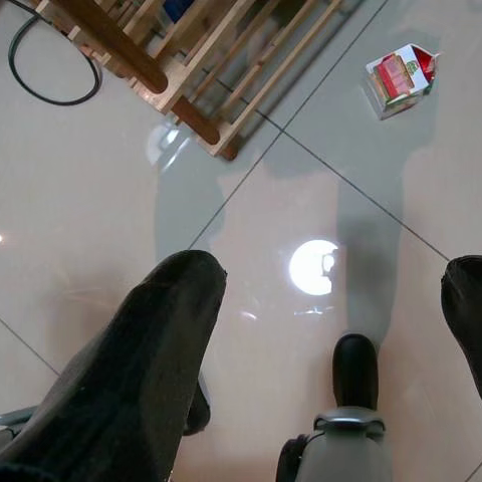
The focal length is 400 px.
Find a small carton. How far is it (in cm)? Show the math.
Position in the image: (400, 77)
Endpoints: (367, 96), (435, 63)
Size in pixels = sqrt((435 - 367)^2 + (96 - 63)^2) = 76 px
Real size: about 11.2 cm
Depth = focal length * real size / size in pixels = 400 * 11.2 / 76 = 58.9 cm
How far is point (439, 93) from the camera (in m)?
0.656
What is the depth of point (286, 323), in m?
0.669
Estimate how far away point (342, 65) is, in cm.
67.5
